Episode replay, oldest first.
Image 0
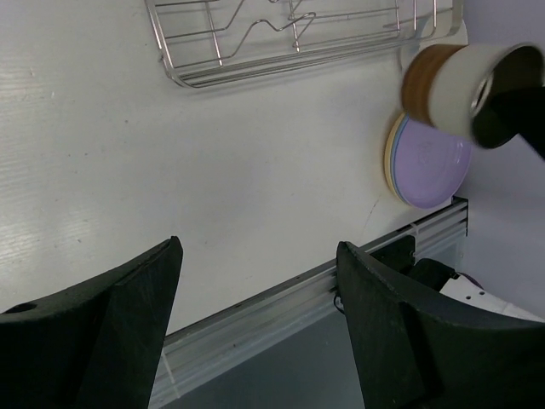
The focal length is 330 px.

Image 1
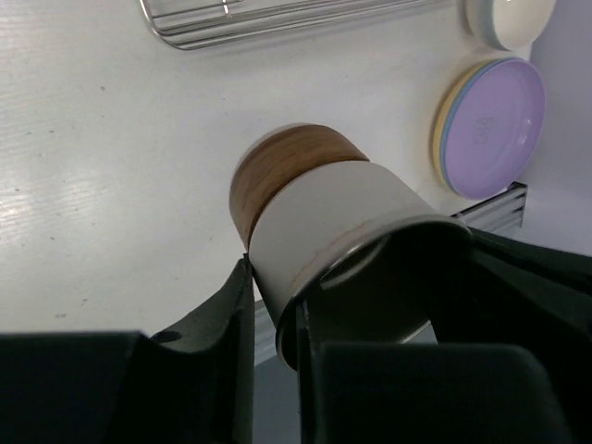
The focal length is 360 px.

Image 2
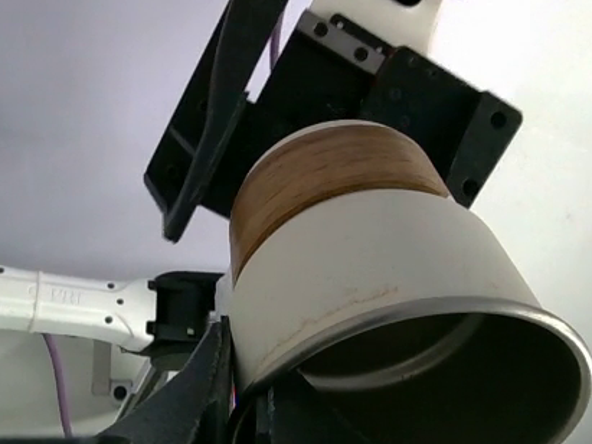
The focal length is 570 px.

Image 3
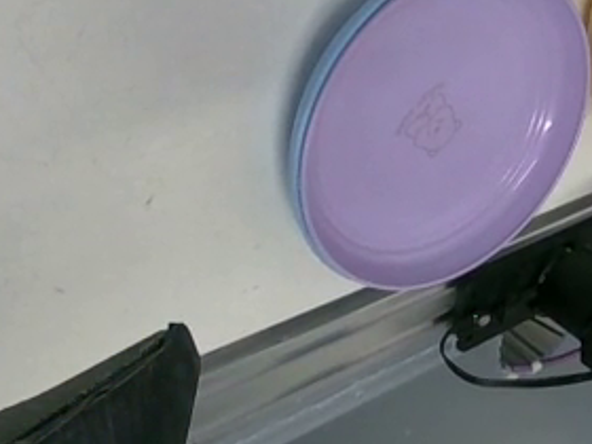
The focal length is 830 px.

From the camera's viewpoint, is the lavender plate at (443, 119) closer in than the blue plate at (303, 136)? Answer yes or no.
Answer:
No
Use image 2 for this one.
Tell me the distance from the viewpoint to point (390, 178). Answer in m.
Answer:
0.135 meters
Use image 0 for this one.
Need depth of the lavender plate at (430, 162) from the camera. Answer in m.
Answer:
0.614 meters
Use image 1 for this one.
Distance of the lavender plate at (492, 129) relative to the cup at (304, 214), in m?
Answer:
0.530 meters
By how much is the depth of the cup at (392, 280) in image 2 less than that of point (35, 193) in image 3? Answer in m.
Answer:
0.284 meters
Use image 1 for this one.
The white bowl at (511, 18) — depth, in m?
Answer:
0.414 meters
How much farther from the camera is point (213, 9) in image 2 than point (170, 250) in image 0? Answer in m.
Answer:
0.549 meters
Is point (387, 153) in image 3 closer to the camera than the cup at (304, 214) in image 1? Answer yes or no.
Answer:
No
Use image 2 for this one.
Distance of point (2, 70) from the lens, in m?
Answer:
0.674 meters
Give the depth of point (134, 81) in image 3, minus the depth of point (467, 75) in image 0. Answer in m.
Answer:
0.144 meters
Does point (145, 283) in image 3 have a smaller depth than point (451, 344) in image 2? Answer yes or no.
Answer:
No
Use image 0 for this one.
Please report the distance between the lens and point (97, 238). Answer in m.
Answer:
0.380 meters
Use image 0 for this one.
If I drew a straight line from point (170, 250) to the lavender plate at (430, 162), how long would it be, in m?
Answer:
0.593 meters
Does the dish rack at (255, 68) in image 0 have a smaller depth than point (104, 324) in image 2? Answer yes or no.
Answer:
Yes
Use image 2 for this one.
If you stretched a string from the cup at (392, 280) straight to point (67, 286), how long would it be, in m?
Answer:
0.481 meters
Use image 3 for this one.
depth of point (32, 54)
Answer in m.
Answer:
0.357 meters
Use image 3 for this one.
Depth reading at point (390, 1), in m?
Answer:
0.405 meters
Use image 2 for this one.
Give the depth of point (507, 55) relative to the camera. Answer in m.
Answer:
0.830 meters
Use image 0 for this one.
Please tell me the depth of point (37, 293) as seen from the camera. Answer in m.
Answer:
0.363 meters
